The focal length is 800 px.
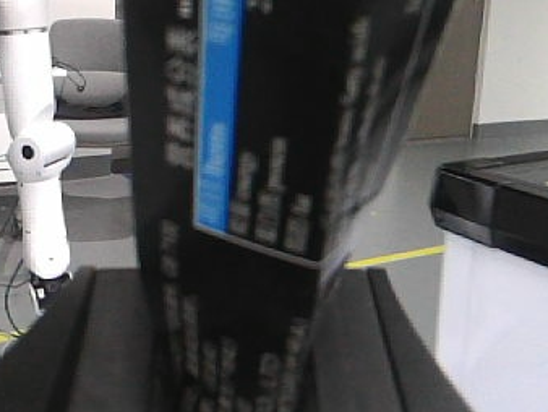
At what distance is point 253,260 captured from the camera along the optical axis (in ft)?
0.249

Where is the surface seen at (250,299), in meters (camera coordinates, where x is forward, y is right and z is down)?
(0.080, -0.002, 0.009)

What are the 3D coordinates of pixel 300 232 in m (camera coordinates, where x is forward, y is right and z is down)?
(0.070, 0.002, 0.002)

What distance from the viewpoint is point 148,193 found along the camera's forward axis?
0.077 metres

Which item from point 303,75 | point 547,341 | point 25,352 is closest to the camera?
point 303,75

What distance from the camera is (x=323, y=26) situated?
0.192ft

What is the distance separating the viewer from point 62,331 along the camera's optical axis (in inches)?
3.62

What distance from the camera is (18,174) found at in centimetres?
127.8

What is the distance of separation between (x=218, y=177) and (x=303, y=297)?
1.4cm

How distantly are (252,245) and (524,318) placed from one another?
3.333 ft

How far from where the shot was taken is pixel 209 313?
8.5 cm

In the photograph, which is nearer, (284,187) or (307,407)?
(284,187)

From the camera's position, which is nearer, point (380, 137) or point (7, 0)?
point (380, 137)

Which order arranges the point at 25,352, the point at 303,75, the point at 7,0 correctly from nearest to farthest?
the point at 303,75 < the point at 25,352 < the point at 7,0

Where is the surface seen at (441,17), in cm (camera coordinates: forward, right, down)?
(6.4, 1.4, -1.5)

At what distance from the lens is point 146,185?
0.076 m

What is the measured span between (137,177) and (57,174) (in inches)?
50.45

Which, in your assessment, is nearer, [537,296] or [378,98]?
[378,98]

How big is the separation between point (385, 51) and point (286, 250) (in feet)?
0.069

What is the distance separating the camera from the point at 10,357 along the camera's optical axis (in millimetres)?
87

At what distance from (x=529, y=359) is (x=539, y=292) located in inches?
3.43

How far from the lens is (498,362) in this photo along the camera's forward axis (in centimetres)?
107.4
